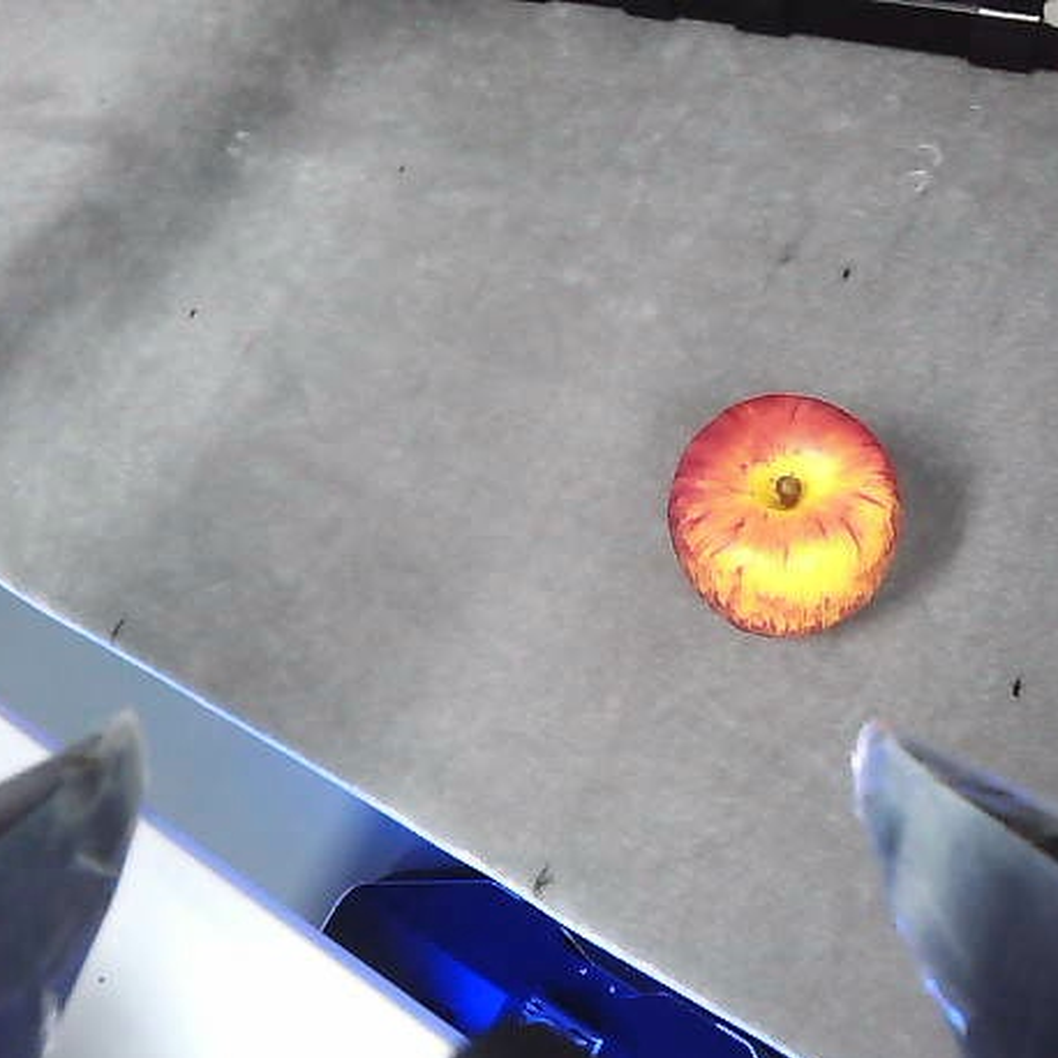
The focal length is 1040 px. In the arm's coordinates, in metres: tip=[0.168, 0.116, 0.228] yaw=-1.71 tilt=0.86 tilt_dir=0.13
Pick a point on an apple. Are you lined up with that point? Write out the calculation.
Apple: at (784, 495)
Where the gripper would land if it went straight down: (716, 933)
Gap right in the picture ≈ 0.038 m
Gap up in the picture ≈ 0.114 m
Picture right, in the arm's axes = (cos(yaw), sin(yaw)) = (cos(-1.71), sin(-1.71)) = (-0.139, -0.990)
Picture up, in the arm's axes = (-sin(yaw), cos(yaw)) = (0.990, -0.139)
Move = gap right × picture right + gap up × picture up = 0.038 × (-0.139, -0.990) + 0.114 × (0.990, -0.139) = (0.108, -0.053) m
Goal = tip + move = (0.168, 0.116) + (0.108, -0.053) = (0.276, 0.063) m
Length of the move = √(0.108² + (-0.053)²) = 0.120 m
Lined up (within 0.02 m)? 0.120 ≥ 0.02, so no
